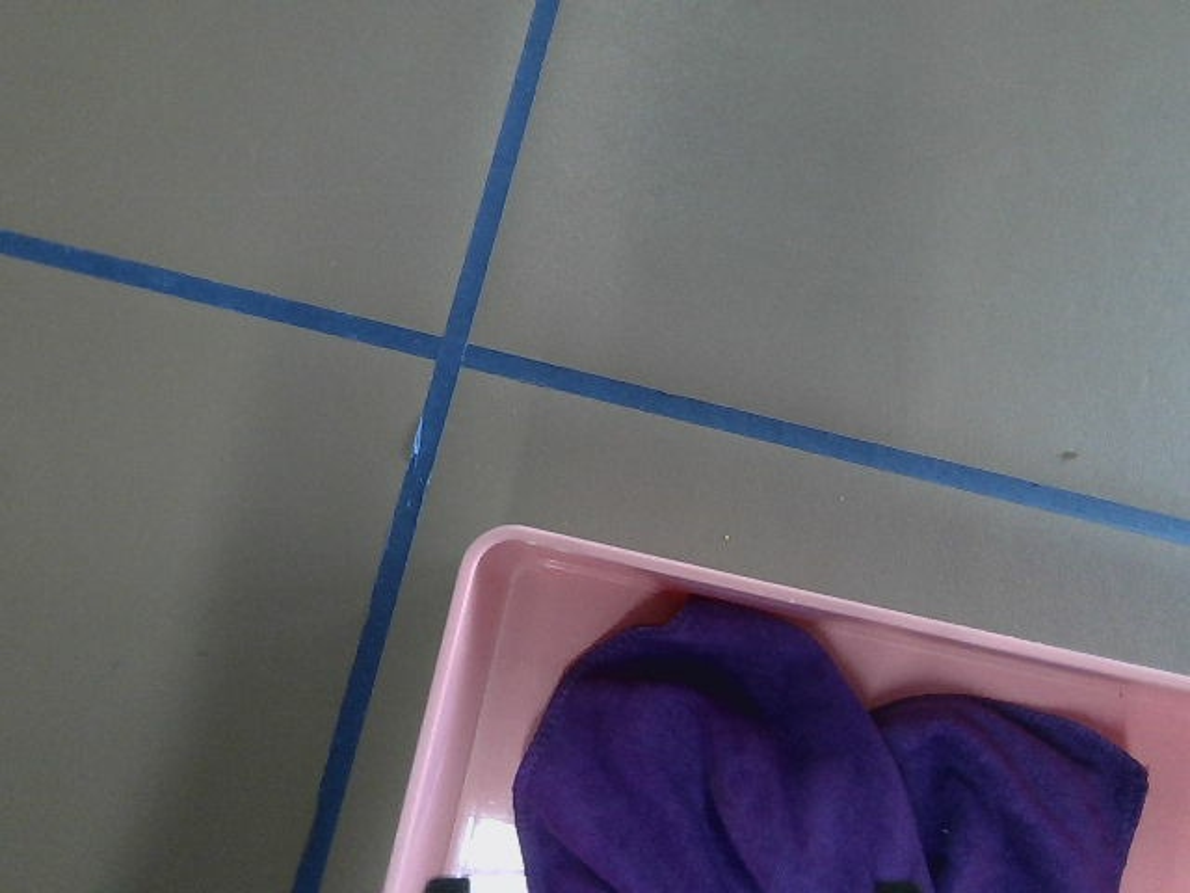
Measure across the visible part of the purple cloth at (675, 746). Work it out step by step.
True size ≈ 13.3 cm
Endpoints: (530, 746), (884, 746)
Size in pixels = 884 - 530 = 354 px
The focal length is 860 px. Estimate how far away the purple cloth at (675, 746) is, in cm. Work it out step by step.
Depth = focal length × true size / size in pixels = 860 × 13.3 / 354 = 32.3 cm
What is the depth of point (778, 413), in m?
0.362
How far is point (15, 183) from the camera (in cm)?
35.9
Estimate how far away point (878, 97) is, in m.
0.382
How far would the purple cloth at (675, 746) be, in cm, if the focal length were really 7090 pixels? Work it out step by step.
Depth = focal length × true size / size in pixels = 7090 × 13.3 / 354 = 266.4 cm
